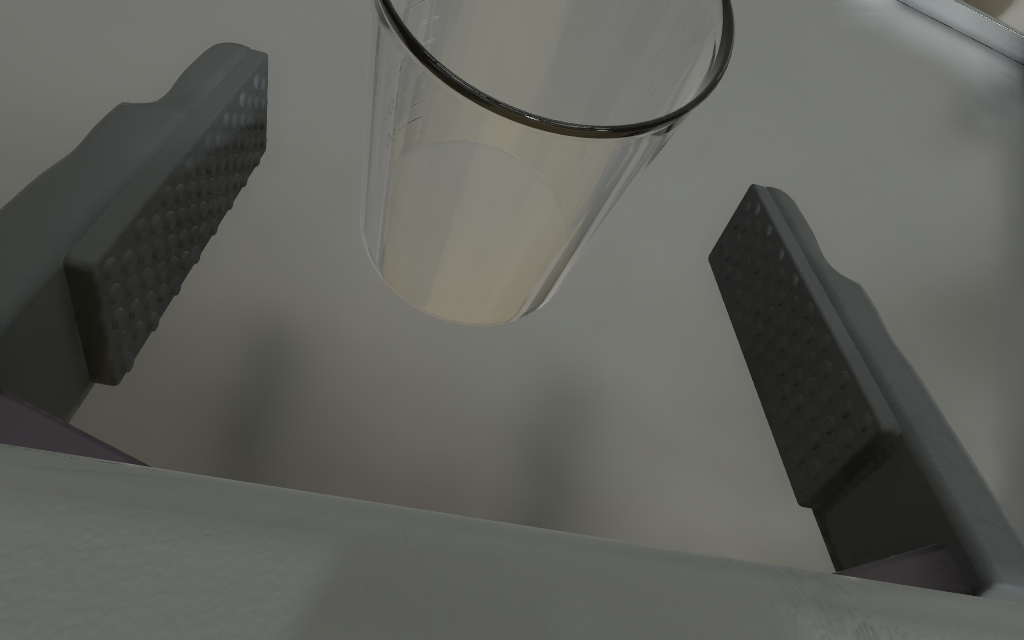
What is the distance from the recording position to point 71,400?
0.08m

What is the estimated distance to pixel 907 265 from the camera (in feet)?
0.80

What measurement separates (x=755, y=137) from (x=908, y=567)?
8.09 inches

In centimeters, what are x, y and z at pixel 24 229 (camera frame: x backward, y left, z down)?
(-7.4, 5.6, -1.0)

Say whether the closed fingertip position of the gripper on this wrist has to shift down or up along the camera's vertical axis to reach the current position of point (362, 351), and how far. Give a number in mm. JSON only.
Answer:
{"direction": "down", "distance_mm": 43}

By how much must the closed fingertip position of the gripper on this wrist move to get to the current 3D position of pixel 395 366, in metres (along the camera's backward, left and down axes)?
(-0.040, 0.033, 0.047)

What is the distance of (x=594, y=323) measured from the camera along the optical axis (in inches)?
7.99

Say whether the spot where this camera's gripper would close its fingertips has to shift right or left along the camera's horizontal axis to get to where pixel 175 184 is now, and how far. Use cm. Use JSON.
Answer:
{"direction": "left", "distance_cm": 4.9}

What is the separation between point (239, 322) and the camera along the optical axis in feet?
0.58

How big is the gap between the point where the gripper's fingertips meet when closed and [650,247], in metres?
0.09

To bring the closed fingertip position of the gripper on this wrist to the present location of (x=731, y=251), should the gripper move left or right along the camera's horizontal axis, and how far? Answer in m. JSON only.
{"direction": "right", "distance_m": 0.050}

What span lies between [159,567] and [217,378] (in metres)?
0.14

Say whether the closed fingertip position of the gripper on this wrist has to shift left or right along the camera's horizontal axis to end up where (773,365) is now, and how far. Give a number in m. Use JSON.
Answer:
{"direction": "right", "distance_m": 0.049}

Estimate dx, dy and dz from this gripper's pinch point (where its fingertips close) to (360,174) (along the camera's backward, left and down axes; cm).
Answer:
(-6.0, 4.8, -1.2)

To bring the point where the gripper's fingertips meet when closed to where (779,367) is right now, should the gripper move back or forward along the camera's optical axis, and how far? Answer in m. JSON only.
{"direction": "back", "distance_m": 0.024}

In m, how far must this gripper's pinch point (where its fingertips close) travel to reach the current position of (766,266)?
0.06

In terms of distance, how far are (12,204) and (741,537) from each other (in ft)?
0.61

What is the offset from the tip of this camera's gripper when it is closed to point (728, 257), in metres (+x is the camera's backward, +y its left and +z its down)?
(-0.005, -0.049, 0.019)

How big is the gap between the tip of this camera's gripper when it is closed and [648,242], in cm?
9.1

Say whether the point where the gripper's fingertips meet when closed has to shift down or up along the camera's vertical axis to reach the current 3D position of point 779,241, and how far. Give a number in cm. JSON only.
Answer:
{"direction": "down", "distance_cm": 1.8}
